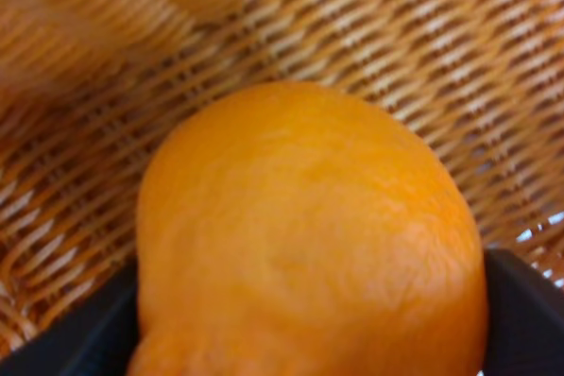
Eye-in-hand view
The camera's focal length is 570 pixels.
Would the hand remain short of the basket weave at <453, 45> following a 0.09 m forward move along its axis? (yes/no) no
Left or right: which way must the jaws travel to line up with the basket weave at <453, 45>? Should be right.
